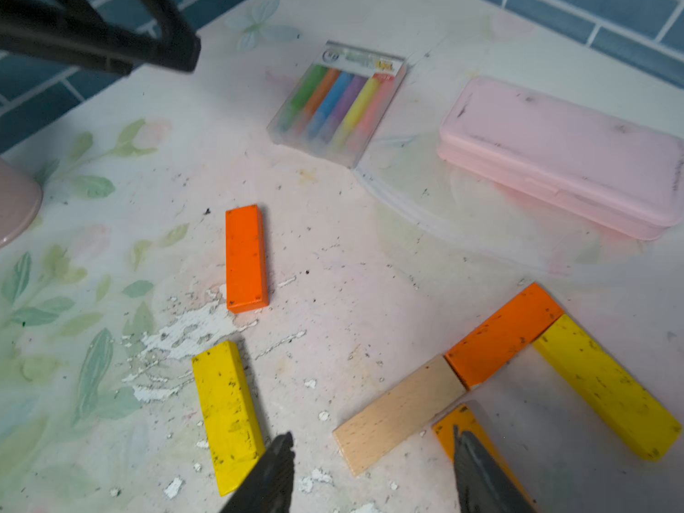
Query: Tell me how wide the yellow block located at <625, 405> is.
Result: 3.4 centimeters
Query: Depth estimate for the orange block located at <522, 320>, please.
Result: 22.4 centimeters
Query: What's the end-to-end length of the orange block located at <522, 320>?
Result: 8.9 centimeters
Query: The yellow block located at <625, 405> — depth?
Result: 19.8 centimeters
